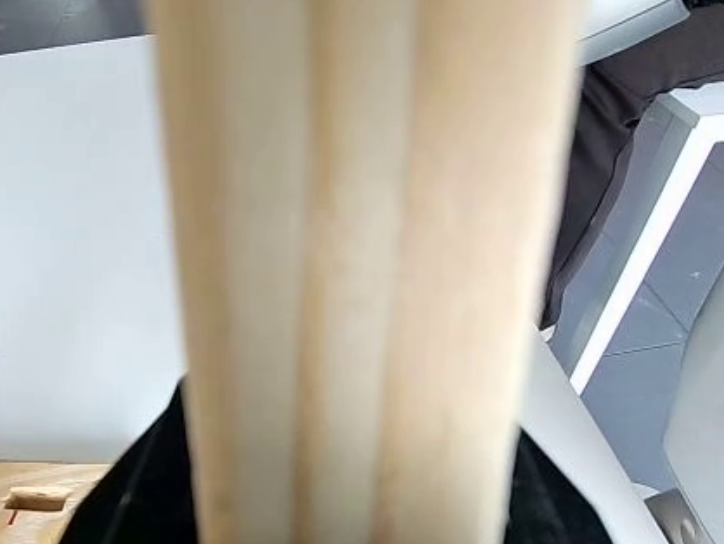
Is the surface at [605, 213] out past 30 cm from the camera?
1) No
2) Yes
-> 2
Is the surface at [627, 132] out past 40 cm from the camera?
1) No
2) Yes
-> 2
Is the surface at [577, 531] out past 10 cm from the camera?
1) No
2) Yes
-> 1
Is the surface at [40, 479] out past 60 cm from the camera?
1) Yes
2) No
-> 2
